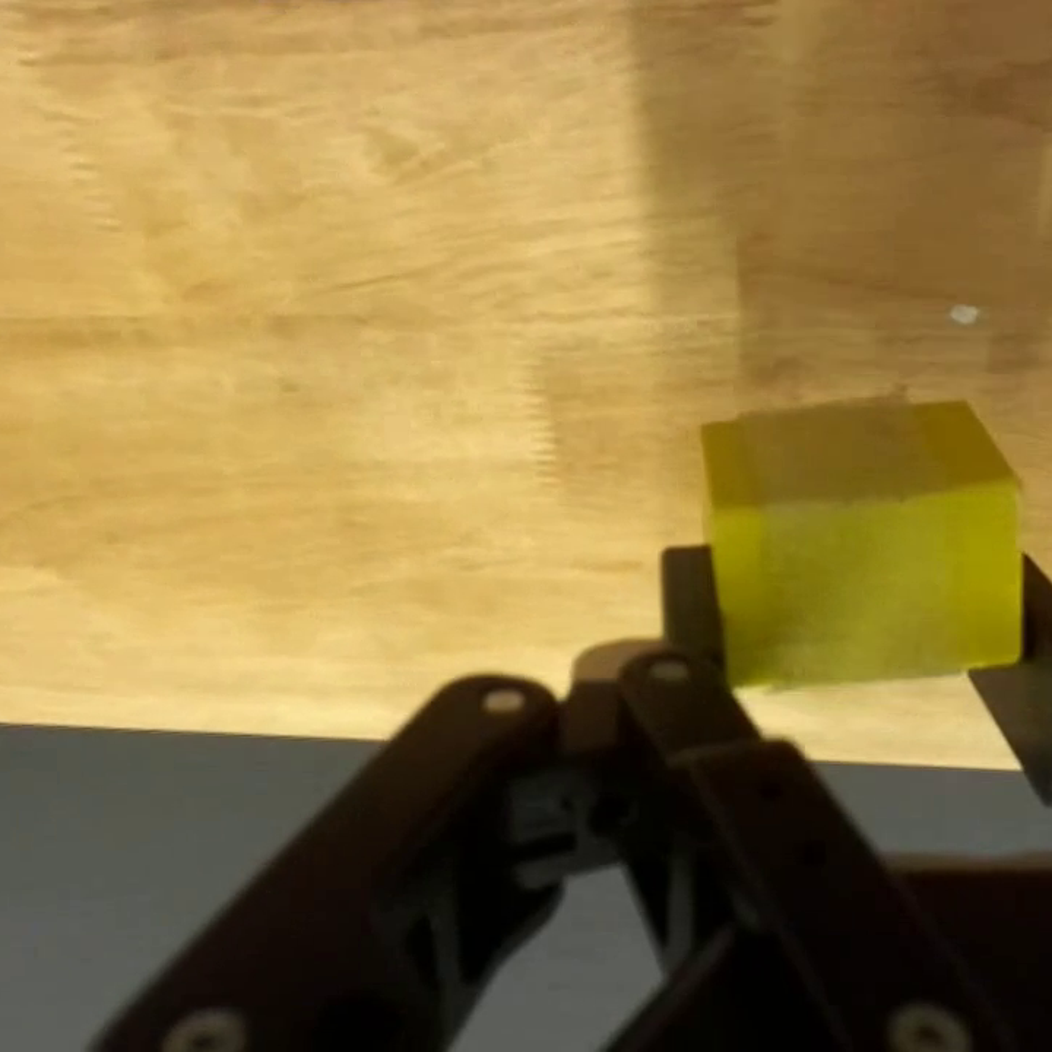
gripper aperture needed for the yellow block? 4.1 cm
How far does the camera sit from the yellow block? 14.4 cm
